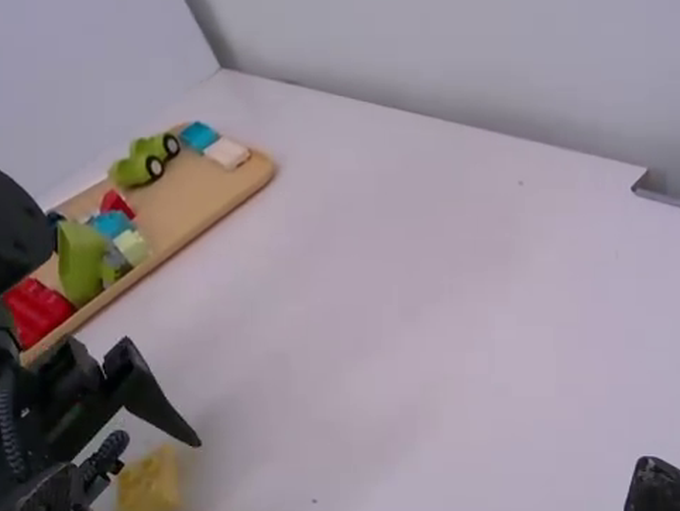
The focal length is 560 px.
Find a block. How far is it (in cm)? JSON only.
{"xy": [150, 487], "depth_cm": 34.4}
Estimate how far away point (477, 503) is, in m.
0.287
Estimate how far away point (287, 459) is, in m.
0.346
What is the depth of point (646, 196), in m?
0.395
